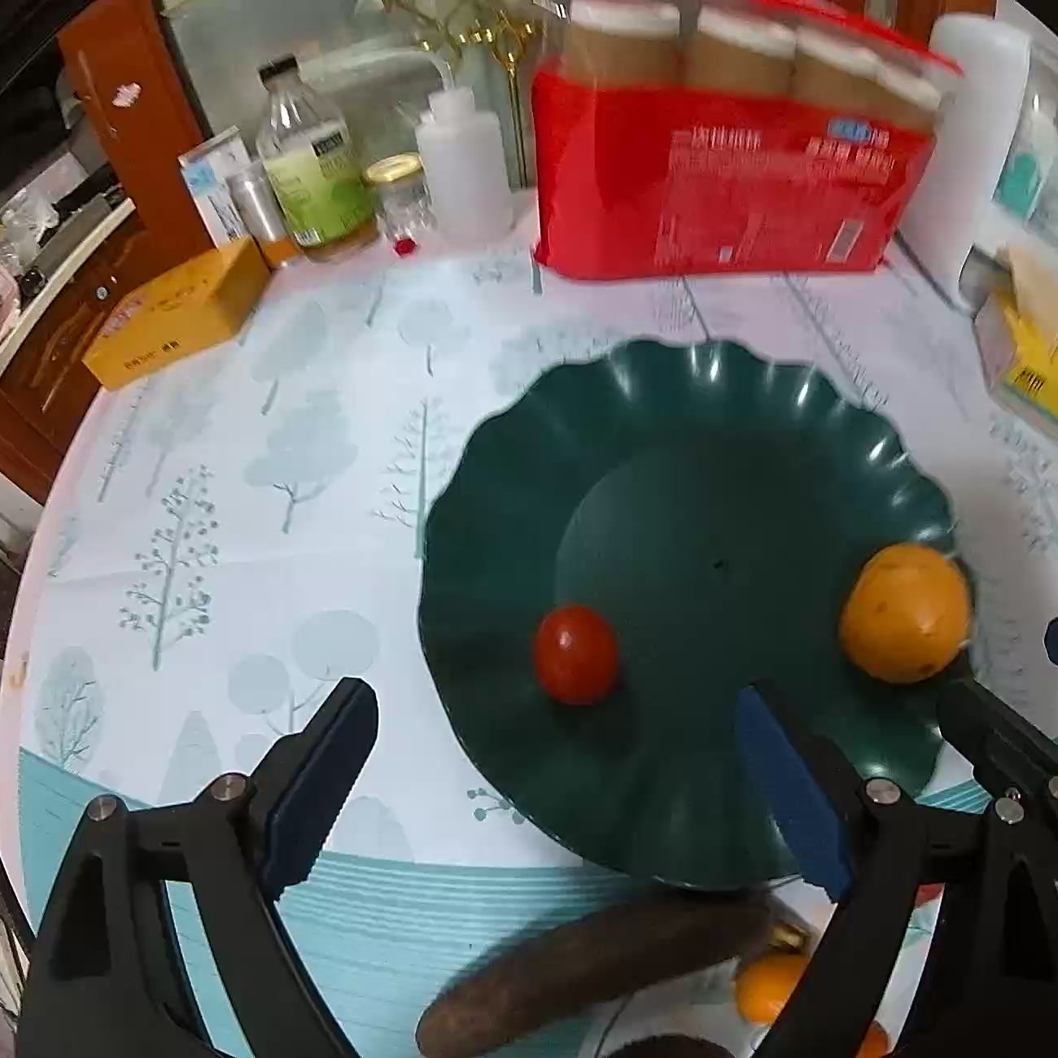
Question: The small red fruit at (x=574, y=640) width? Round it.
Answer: 3 cm

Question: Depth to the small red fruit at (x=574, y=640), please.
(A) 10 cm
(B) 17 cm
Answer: B

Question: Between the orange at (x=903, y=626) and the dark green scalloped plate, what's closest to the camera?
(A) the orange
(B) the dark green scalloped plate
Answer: A

